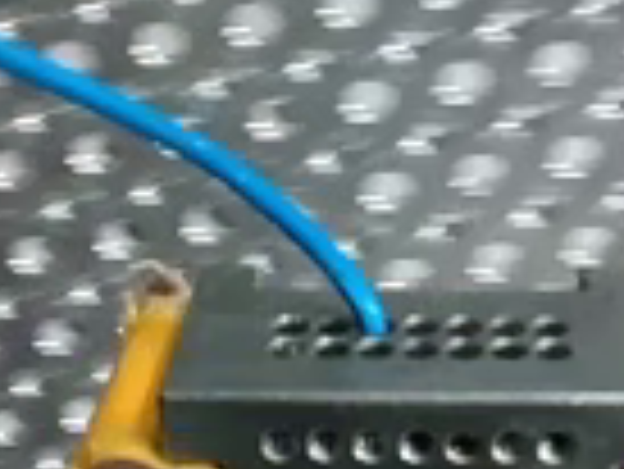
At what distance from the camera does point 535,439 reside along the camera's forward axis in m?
0.121

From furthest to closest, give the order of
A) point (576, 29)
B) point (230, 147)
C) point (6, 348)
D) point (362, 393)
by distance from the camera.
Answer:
1. point (6, 348)
2. point (230, 147)
3. point (576, 29)
4. point (362, 393)

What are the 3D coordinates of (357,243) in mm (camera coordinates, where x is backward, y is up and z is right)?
(-292, -2, 10)

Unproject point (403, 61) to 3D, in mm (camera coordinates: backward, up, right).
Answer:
(-277, 35, 19)

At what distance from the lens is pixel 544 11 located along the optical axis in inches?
10.57

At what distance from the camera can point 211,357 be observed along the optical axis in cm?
12.7

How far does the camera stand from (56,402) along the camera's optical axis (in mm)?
320

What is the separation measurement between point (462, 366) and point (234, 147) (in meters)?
0.172

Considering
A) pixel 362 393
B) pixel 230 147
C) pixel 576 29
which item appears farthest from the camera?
pixel 230 147

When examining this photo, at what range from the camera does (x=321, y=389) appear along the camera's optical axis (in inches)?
4.78

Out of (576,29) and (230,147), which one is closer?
(576,29)

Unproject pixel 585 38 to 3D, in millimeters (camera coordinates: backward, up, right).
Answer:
(-269, 39, 54)

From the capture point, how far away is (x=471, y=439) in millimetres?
123

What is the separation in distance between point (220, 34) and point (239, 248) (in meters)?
0.047

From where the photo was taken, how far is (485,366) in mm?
123

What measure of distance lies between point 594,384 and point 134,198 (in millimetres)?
190

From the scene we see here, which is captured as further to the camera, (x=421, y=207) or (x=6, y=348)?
(x=6, y=348)

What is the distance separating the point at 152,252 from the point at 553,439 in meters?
0.189

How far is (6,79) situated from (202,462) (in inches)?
7.20

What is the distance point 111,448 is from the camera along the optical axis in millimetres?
123

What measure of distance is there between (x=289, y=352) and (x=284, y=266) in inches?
6.73

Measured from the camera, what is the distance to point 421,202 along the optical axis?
11.33 inches

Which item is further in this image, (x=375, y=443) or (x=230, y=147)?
(x=230, y=147)
